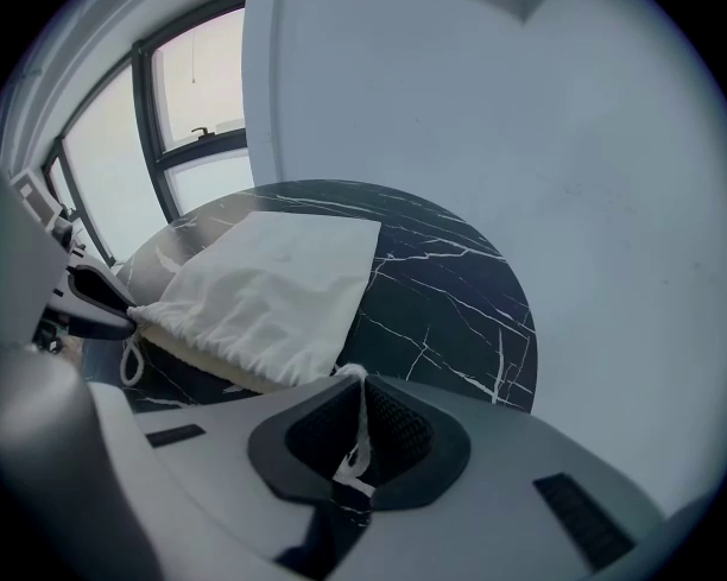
The camera sees the spot at 429,406 at a depth of 6.7 centimetres.
The distance between the camera and the spot at 282,127 comes out to 49.6 centimetres.
Comparing the spot at 405,195 and the spot at 485,374, the smaller distance from the camera belongs to the spot at 485,374.
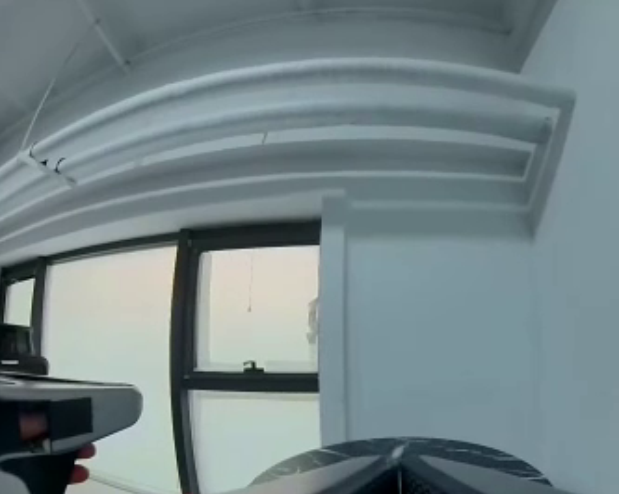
The camera sees the spot at 365,359 at a depth of 111.7 centimetres.
The distance between the camera and the spot at 502,322 comes out to 100.5 centimetres.
Comparing the spot at 170,403 and the spot at 341,383, the smaller distance from the camera belongs to the spot at 341,383.
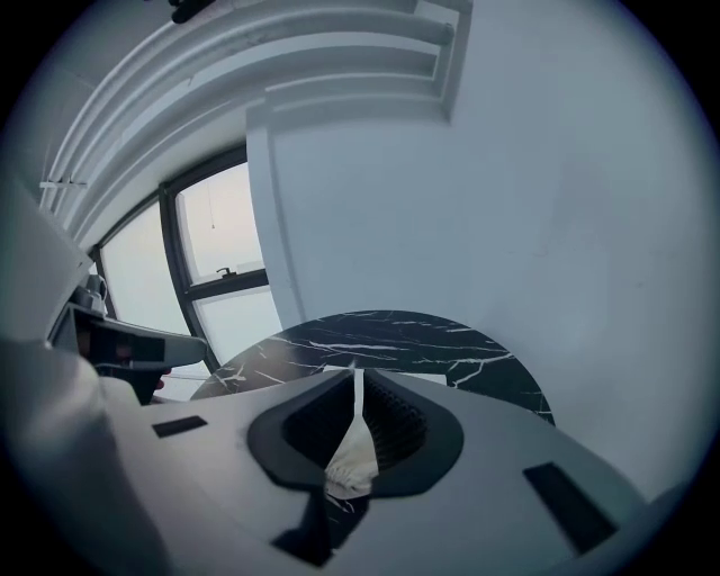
The camera sees the spot at 424,136 at a depth of 65.5 centimetres.
The distance between the camera and the spot at 251,260 comes out to 102.0 centimetres.
Comparing the spot at 470,154 and the spot at 473,340, the smaller distance from the camera belongs to the spot at 473,340.
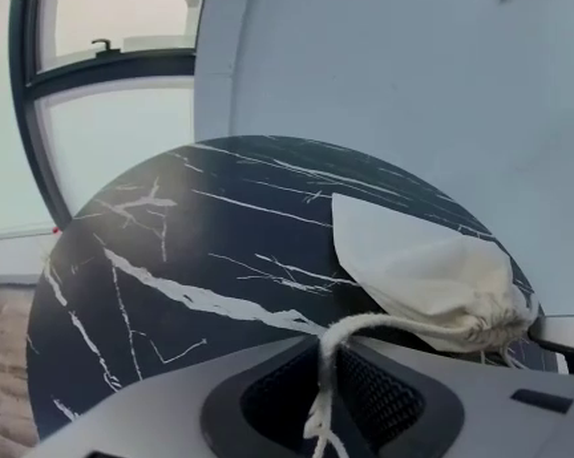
The camera sees the spot at 428,137 at a depth of 73.0 centimetres.
The distance between the camera and the spot at 448,158 comes out to 71.7 centimetres.
Comparing the spot at 164,106 and the spot at 246,250, the smaller distance from the camera belongs to the spot at 246,250.
